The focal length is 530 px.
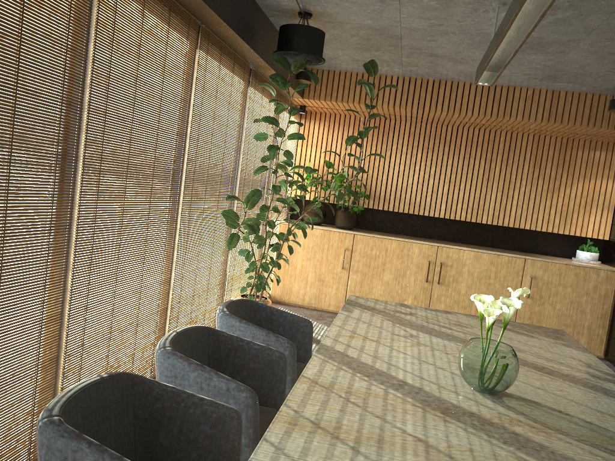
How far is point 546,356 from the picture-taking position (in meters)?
3.54

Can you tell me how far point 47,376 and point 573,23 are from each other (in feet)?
15.7

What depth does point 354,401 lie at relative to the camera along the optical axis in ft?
7.69

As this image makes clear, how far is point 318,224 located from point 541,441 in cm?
625

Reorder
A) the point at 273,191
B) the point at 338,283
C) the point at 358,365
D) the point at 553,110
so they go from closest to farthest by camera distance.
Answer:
the point at 358,365
the point at 273,191
the point at 553,110
the point at 338,283

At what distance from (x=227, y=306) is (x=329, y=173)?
4.96 m

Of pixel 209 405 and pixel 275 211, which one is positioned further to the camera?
pixel 275 211

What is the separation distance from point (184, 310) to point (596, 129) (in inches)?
222

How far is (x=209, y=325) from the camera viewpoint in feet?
18.8

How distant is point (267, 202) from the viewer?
738 centimetres

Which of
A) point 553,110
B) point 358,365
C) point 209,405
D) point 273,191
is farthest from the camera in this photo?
point 553,110

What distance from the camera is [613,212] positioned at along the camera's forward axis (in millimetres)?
7895

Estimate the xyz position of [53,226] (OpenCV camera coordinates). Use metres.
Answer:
(-1.40, -0.02, 2.94)

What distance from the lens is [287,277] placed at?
8220mm

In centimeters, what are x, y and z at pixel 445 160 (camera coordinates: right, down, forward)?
(214, -109, 828)

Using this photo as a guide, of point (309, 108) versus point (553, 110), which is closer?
point (553, 110)

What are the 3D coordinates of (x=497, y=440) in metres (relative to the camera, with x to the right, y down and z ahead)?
(0.76, 0.84, 2.13)

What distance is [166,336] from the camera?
2885mm

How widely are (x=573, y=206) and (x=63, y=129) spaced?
23.9 ft

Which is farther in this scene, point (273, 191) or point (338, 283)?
point (338, 283)

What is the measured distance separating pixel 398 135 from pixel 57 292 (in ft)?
21.4

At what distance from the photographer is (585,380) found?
10.2 ft

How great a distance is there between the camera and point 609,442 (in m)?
2.26
